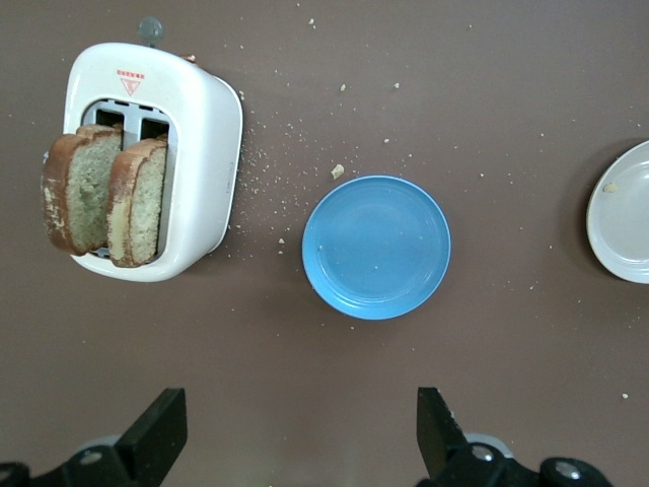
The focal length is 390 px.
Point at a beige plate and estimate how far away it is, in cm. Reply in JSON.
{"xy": [624, 213], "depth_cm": 52.6}
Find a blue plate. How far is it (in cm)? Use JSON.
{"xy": [375, 247], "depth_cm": 54.1}
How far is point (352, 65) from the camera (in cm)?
49.1
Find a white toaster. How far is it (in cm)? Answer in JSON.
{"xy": [208, 122], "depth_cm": 37.3}
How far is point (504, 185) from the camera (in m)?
0.526
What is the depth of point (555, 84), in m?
0.496
